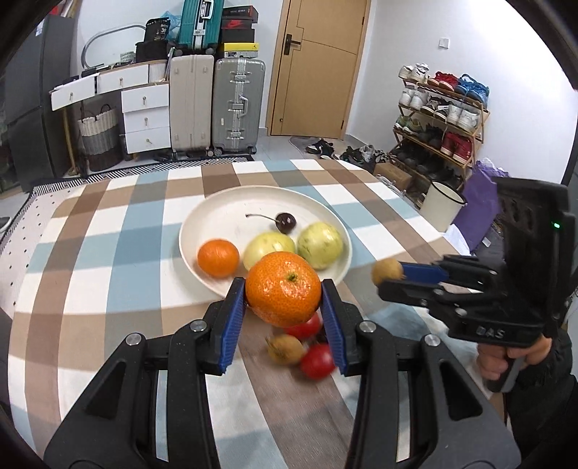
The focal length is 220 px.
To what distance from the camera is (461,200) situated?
0.992m

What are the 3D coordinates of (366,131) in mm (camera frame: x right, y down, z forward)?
(883, -999, 2082)

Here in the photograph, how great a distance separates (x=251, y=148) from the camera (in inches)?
63.48

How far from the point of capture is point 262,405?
13.1 centimetres

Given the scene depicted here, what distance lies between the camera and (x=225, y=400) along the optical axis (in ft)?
0.423

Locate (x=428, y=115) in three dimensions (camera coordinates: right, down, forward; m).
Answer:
(0.975, -0.735, 1.111)

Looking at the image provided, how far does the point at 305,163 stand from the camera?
490 millimetres

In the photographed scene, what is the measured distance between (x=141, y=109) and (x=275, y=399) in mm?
1644

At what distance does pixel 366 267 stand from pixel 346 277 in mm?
35

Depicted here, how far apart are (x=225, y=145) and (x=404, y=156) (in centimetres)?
133.9

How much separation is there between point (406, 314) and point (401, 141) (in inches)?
70.01

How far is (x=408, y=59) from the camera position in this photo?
1.297 m

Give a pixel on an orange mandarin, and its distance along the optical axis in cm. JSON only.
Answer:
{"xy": [284, 289], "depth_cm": 10.2}

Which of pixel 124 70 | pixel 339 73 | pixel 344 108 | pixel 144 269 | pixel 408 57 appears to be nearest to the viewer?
pixel 144 269

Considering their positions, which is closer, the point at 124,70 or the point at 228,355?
the point at 228,355

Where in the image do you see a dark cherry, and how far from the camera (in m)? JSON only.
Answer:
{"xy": [285, 222], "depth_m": 0.278}

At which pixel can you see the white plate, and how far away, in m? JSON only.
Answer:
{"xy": [224, 202], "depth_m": 0.301}

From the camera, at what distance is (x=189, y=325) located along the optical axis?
0.078m

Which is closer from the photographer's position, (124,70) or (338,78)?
(124,70)

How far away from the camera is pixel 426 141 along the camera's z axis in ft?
4.028
